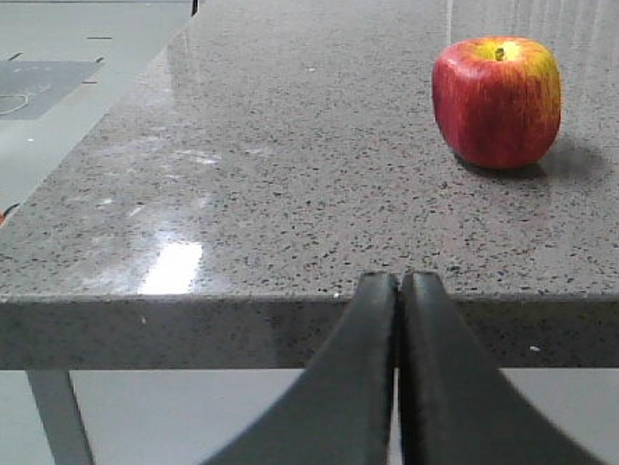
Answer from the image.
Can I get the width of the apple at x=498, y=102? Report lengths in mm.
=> Approximately 69 millimeters
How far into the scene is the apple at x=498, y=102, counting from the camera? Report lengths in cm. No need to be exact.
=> Approximately 35 centimeters
